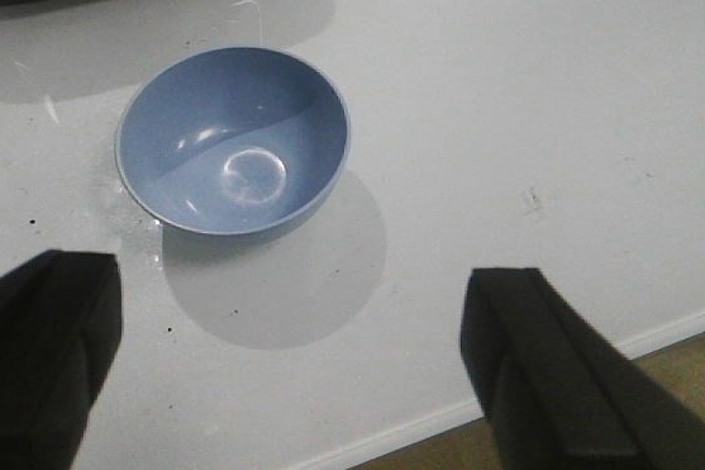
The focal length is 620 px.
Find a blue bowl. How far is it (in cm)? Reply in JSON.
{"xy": [233, 137], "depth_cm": 41.3}
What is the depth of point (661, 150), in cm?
40.4
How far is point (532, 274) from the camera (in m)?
0.103
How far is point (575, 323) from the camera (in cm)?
9.1
